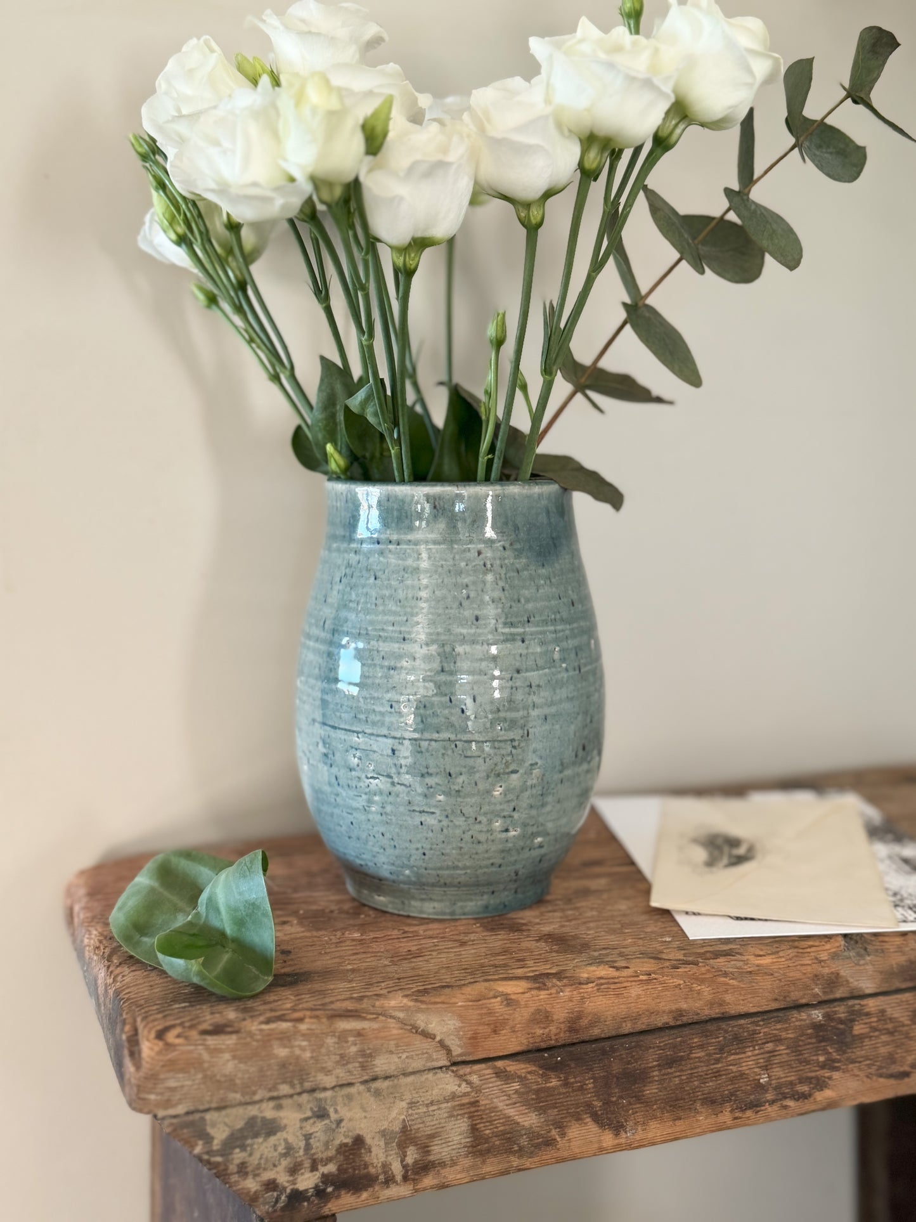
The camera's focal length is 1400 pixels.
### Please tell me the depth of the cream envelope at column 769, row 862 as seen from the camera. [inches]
28.1

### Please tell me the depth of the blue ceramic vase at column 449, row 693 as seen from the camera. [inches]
23.7

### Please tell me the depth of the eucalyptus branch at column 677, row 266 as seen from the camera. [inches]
29.3

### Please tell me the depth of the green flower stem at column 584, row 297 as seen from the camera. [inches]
23.7

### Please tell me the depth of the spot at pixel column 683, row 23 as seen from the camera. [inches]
22.4

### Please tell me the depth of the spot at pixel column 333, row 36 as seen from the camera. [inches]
22.9

